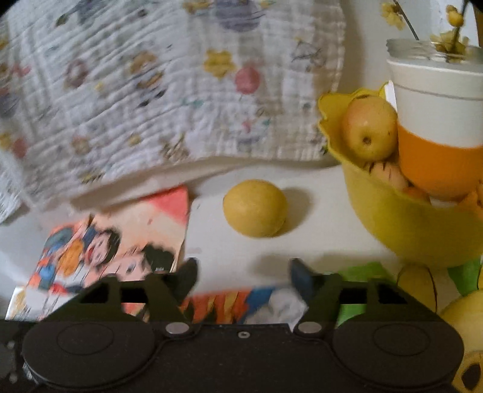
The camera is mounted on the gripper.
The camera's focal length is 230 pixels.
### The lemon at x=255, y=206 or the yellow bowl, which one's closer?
The yellow bowl

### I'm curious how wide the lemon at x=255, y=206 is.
0.058 m

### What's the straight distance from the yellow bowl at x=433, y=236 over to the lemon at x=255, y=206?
0.138 m

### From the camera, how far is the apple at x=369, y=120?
0.148 m

